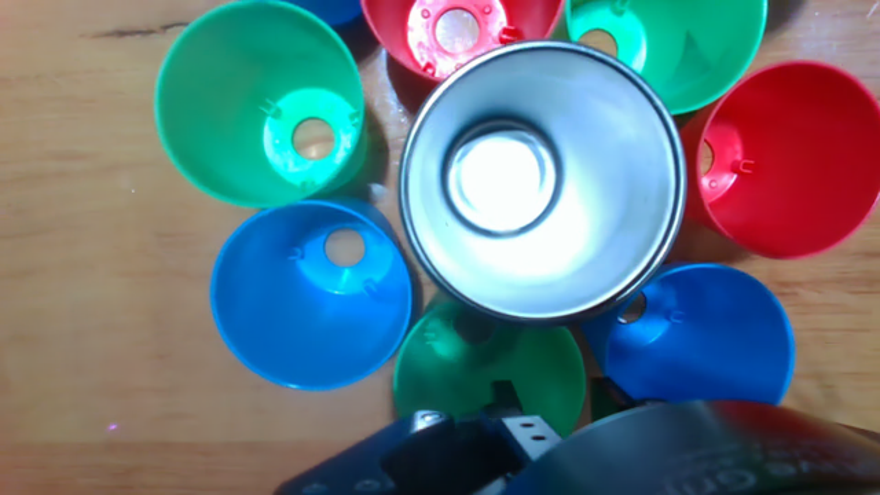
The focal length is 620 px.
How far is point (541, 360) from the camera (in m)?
0.302
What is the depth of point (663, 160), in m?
0.205
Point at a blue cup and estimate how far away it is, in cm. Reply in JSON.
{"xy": [310, 314], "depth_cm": 30.5}
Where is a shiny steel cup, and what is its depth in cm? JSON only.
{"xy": [542, 164], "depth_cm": 32.6}
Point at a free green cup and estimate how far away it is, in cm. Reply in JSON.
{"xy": [465, 351], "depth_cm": 34.0}
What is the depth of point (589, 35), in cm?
32.0
